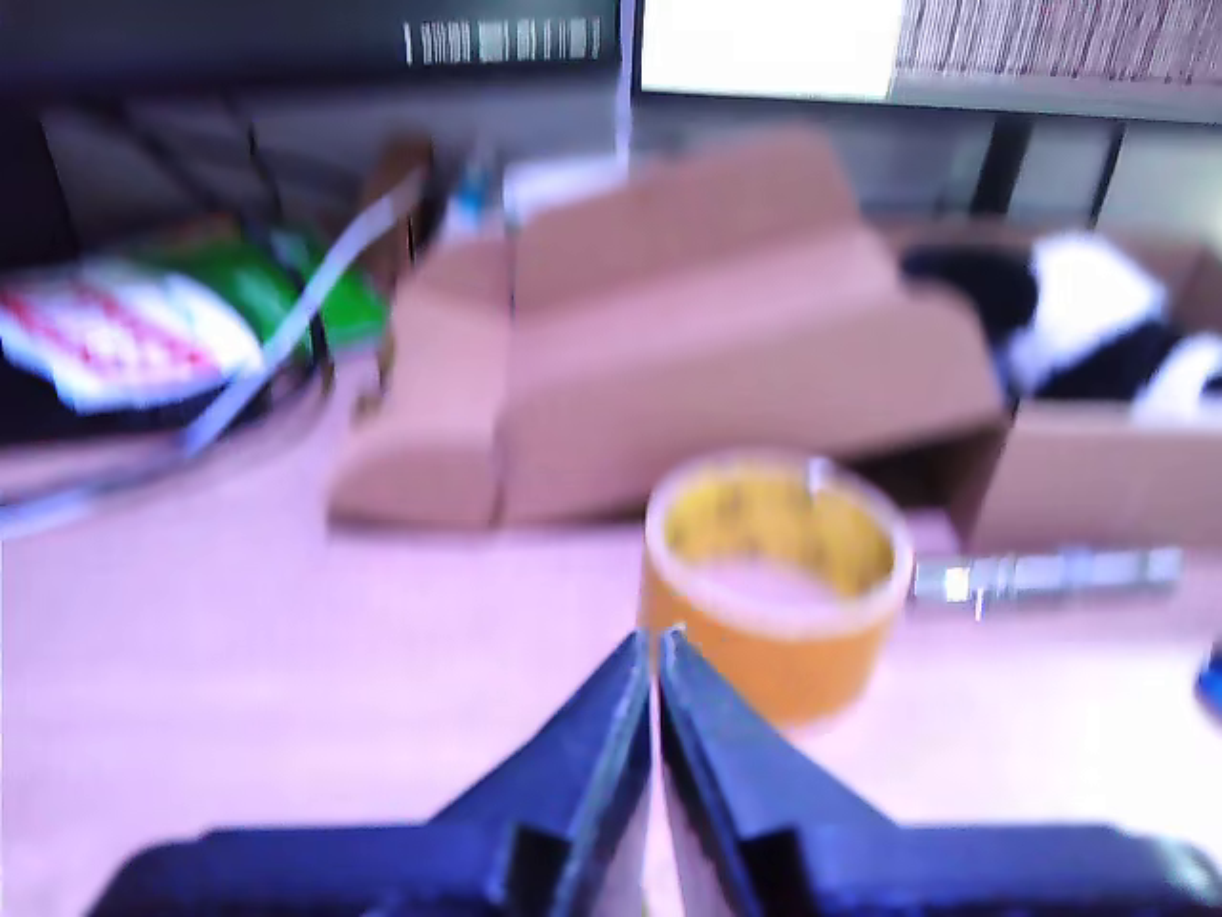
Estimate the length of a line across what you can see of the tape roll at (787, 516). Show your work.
Physical span ~ 8.9 cm
Edge pixels: (661, 485), (879, 647)
Span in the image = sqrt((879 - 661)**2 + (647 - 485)**2) = 272 px
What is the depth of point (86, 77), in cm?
37.0
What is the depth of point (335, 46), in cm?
41.2
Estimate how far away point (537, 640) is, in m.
0.305
